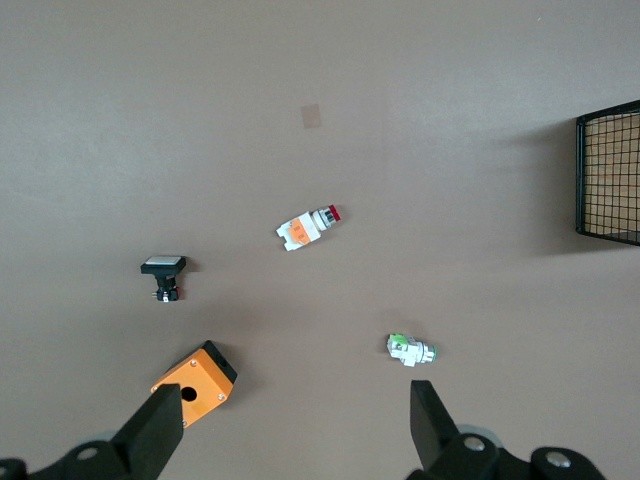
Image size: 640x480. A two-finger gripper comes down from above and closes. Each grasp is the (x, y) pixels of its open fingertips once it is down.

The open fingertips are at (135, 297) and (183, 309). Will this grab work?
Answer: No

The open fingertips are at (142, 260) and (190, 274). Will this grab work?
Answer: Yes

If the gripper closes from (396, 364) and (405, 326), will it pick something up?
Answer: Yes

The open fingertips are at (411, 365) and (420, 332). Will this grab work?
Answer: Yes

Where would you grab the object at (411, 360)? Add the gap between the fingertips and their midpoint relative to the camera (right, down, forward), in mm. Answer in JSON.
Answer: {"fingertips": [[387, 326], [431, 367]], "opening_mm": 89, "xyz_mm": [122, 145, 547]}

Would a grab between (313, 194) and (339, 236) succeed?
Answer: Yes

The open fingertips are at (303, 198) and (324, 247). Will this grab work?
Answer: Yes

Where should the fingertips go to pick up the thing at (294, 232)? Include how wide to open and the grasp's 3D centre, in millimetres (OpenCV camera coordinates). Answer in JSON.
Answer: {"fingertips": [[299, 206], [319, 243]], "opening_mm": 57, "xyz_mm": [-18, -26, 522]}

